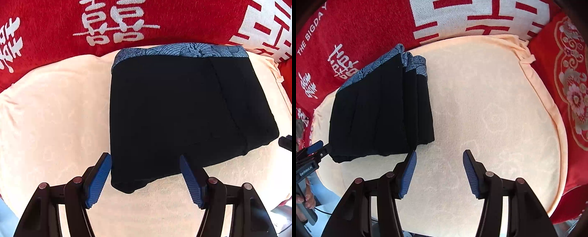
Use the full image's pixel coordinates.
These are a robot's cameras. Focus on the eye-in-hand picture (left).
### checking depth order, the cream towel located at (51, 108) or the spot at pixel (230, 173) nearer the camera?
It's the spot at pixel (230, 173).

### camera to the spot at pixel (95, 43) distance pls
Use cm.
Close to 24.8 centimetres.

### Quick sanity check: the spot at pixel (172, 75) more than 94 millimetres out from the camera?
Yes.

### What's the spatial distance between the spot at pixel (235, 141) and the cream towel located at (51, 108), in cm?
Around 35.8 centimetres, point to point.

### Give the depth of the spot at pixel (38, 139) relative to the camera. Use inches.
The spot at pixel (38, 139) sits about 8.6 inches away.

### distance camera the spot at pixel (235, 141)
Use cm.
I'd estimate 12.8 centimetres.

